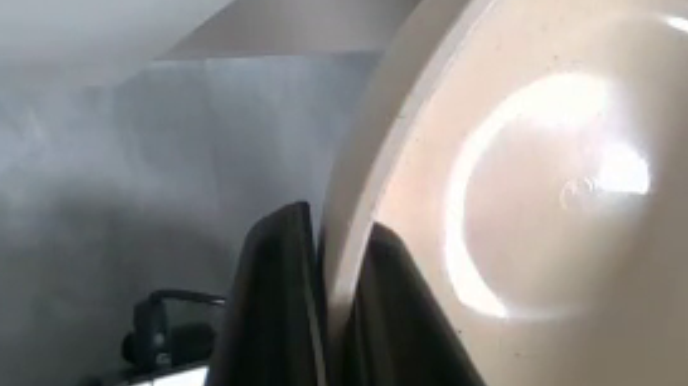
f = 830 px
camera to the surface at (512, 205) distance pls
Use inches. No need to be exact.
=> 7 in
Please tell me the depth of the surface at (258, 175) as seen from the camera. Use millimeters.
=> 862 mm
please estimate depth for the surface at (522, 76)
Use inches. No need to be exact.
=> 6 in
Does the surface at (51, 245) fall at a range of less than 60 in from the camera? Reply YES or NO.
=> YES
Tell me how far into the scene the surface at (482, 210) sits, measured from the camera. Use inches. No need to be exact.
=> 7 in
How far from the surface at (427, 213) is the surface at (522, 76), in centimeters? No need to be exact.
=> 3 cm
